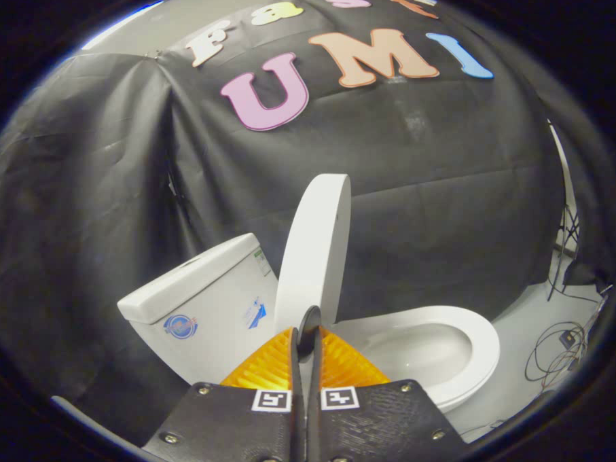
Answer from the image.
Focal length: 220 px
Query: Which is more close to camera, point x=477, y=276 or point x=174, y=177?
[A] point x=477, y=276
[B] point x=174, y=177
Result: A
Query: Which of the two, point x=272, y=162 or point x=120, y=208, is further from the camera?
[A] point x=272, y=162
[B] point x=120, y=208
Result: A
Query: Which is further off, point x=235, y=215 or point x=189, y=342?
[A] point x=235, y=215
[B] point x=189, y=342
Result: A
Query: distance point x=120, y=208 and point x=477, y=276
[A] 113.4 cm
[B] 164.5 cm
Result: A
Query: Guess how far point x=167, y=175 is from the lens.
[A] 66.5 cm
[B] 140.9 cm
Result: A
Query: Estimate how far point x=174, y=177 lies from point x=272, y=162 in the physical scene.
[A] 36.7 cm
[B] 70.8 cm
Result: A
